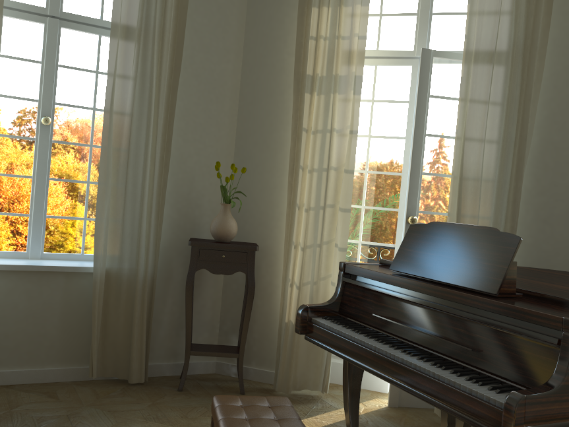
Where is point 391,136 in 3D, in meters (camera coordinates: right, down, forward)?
(0.86, -0.62, 4.74)

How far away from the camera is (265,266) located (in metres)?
4.73

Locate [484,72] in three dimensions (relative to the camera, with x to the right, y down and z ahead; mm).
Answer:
(1388, -972, 4063)

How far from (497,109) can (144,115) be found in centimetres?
250

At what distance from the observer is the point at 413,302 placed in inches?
109

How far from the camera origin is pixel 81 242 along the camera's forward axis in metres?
4.62

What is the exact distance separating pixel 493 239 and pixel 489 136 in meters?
1.72

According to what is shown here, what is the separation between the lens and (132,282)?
433 centimetres

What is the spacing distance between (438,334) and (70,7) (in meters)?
3.67

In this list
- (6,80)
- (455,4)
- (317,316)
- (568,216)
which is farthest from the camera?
(455,4)

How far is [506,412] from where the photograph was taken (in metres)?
1.92

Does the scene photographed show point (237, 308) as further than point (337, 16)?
Yes

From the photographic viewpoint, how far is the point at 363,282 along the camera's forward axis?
126 inches

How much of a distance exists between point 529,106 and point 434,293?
6.39ft

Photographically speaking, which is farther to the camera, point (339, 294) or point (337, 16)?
point (337, 16)

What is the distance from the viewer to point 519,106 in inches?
157

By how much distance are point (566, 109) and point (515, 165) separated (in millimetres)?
561

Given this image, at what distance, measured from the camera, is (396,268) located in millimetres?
2972

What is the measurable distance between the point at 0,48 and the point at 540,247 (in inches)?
163

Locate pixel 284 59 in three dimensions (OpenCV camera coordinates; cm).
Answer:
(0, -124, 469)

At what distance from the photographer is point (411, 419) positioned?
13.7 ft

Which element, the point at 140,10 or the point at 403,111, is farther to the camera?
the point at 403,111

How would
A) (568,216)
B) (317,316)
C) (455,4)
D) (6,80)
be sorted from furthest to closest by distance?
(455,4), (6,80), (568,216), (317,316)
